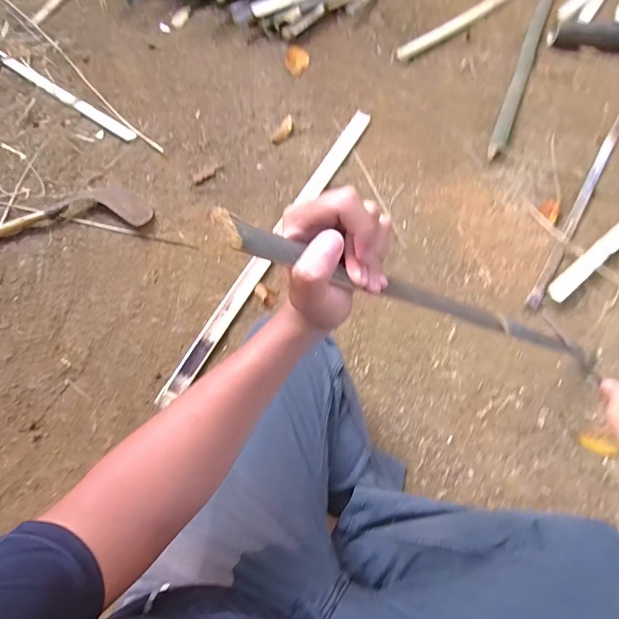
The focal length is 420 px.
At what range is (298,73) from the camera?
1252 millimetres

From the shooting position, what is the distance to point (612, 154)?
1.14 m

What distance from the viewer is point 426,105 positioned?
119.9 centimetres

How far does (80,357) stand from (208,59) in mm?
941

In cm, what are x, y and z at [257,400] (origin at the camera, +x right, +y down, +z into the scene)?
(-4.4, 7.7, 35.2)

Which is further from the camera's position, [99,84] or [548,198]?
[99,84]

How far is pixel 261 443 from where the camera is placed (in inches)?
21.35

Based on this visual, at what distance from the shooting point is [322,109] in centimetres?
117.7

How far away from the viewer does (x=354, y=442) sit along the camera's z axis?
2.104 ft

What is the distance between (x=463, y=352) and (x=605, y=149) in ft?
2.40

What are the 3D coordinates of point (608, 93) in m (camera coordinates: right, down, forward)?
(0.862, -0.622, 1.276)

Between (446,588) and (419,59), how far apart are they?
4.450ft

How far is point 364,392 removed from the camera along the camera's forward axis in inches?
32.46

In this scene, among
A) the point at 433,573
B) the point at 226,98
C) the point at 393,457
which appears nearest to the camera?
the point at 433,573

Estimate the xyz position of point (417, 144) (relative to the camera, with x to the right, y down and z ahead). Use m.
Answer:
(0.278, -0.427, 1.125)

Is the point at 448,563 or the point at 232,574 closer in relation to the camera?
the point at 232,574

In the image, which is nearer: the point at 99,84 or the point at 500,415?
the point at 500,415

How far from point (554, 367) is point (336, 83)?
0.94 metres

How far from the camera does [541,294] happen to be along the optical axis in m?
0.91

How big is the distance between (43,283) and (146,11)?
3.122ft

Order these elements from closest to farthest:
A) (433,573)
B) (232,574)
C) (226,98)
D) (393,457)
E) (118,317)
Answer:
(232,574)
(433,573)
(393,457)
(118,317)
(226,98)

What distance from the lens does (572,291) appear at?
900 millimetres

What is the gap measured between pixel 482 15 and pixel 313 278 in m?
1.58
